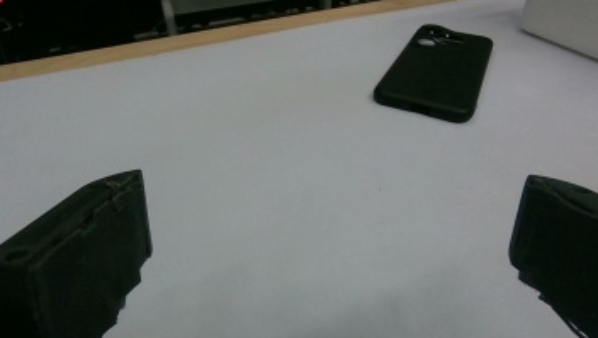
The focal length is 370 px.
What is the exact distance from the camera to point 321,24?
43.6 centimetres

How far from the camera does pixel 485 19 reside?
450mm

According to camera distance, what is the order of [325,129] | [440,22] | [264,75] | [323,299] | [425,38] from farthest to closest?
[440,22]
[425,38]
[264,75]
[325,129]
[323,299]

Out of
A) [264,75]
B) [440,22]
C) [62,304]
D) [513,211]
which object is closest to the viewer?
[62,304]

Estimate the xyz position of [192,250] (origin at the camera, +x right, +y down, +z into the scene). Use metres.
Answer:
(-0.055, 0.042, 0.190)

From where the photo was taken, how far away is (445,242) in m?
0.19

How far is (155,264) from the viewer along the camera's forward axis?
0.600ft

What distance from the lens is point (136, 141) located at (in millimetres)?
261

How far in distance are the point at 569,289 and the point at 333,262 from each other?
11.8cm

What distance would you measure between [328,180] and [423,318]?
0.10 metres

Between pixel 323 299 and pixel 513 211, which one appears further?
pixel 513 211

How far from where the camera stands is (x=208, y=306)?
0.17 meters

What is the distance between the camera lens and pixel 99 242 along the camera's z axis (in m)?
0.07

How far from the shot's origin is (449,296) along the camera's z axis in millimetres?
170

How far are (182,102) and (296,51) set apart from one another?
13.6 cm

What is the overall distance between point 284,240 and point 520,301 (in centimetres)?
11.5

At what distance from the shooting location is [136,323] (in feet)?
0.52

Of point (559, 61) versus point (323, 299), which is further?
point (559, 61)

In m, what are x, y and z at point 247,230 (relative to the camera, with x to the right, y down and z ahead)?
(-0.028, 0.033, 0.200)

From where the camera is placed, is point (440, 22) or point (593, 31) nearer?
point (593, 31)

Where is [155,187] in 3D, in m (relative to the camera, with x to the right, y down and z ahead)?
(-0.088, 0.012, 0.226)

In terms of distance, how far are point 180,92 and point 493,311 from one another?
0.900 feet

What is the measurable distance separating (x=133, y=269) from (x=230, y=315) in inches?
3.69
